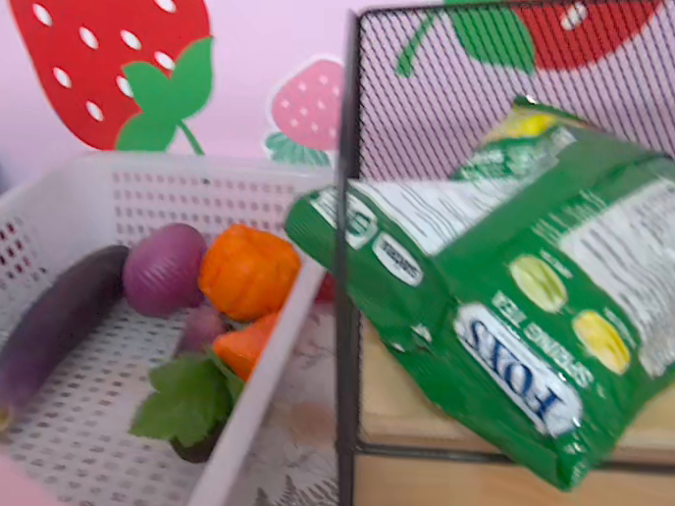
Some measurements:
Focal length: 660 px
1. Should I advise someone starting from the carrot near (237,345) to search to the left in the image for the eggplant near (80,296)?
yes
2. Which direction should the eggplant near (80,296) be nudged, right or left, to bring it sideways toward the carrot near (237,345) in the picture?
right
